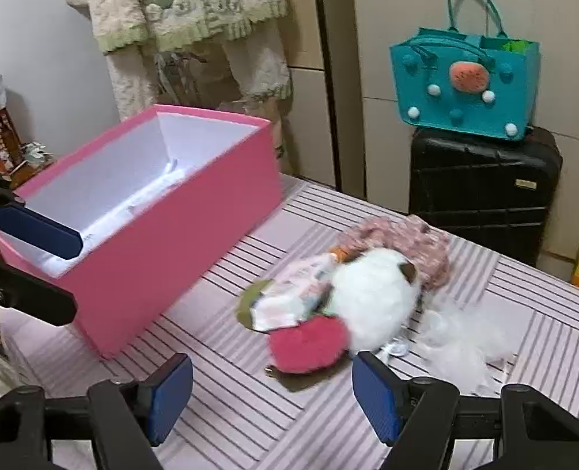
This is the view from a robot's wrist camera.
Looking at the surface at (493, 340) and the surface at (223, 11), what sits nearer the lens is the surface at (493, 340).
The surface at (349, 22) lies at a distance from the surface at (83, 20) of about 102.1 centimetres.
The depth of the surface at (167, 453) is 28.4 centimetres.
